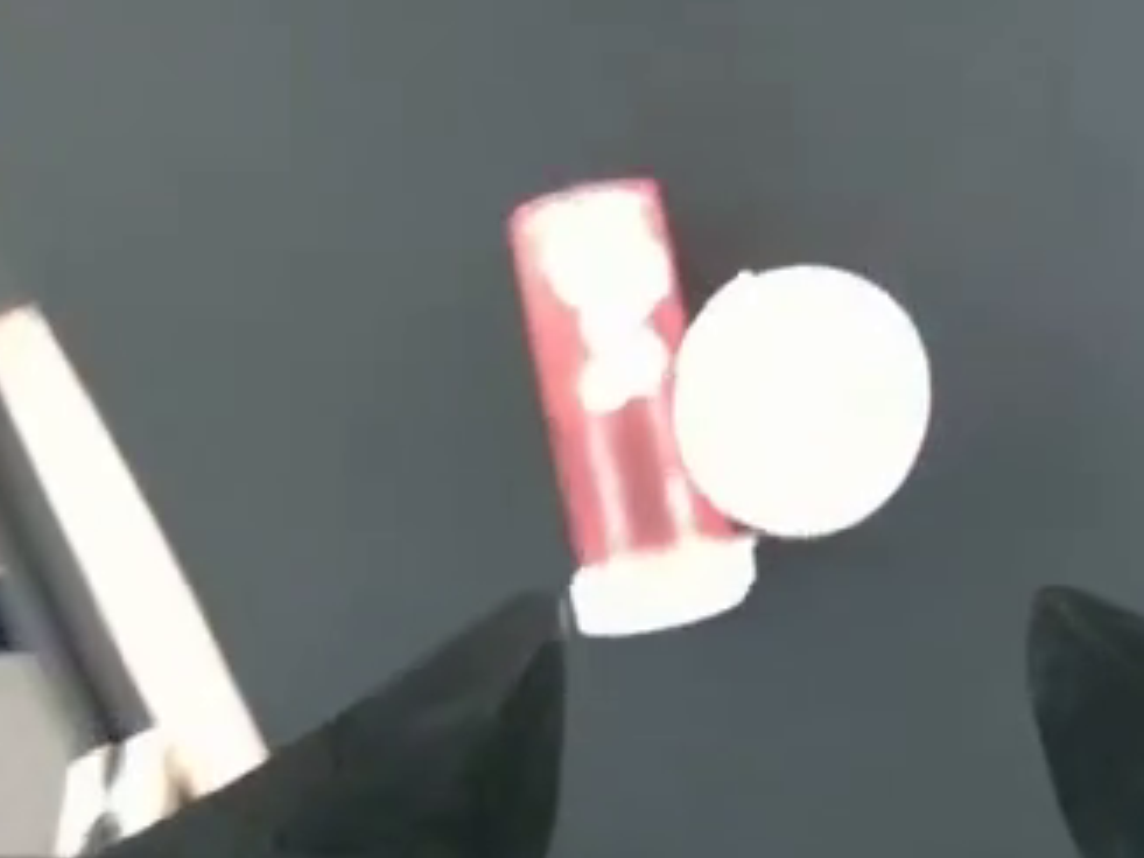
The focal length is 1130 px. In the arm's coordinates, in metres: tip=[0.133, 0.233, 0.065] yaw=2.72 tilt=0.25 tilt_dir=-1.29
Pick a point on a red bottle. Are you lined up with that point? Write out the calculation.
Red bottle: at (662, 555)
Going straight down, the gripper lands at: (830, 471)
Offset right in the image ≈ -0.022 m
Offset up in the image ≈ -0.005 m
Image right, in the arm's axes = (cos(yaw), sin(yaw)) = (cos(2.72), sin(2.72)) = (-0.912, 0.409)
Image up, in the arm's axes = (-sin(yaw), cos(yaw)) = (-0.409, -0.912)
Move = offset right × image right + offset up × image up = -0.022 × (-0.912, 0.409) + (-0.005) × (-0.409, -0.912) = (0.022, -0.004) m
New position = tip + move = (0.133, 0.233) + (0.022, -0.004) = (0.155, 0.229) m
Length of the move = √(0.022² + (-0.004)²) = 0.022 m
Lined up (within 0.02 m)? 0.022 ≥ 0.02, so no
